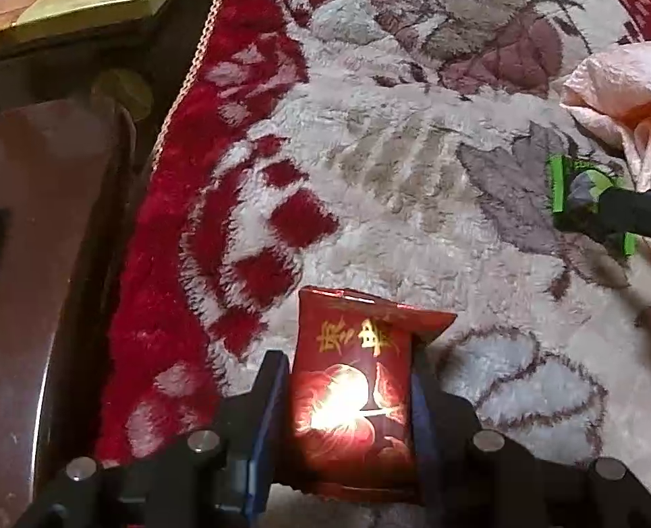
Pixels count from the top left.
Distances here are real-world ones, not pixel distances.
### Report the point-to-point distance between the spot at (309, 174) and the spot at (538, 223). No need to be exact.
Roughly 5 inches.

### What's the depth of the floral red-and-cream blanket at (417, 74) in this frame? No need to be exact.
Roughly 11 inches.

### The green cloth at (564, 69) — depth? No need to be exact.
Not in frame.

